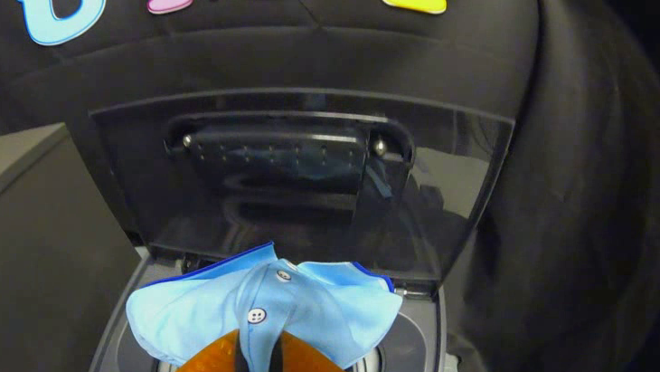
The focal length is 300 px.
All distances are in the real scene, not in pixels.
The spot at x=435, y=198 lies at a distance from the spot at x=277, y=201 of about 14.0 cm.
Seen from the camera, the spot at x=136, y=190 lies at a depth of 26.4 cm.
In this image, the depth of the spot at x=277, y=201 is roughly 25.9 cm.
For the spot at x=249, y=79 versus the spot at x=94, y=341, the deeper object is the spot at x=249, y=79.
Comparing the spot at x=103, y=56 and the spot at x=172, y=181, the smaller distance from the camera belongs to the spot at x=172, y=181.
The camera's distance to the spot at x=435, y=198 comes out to 24.9 cm.
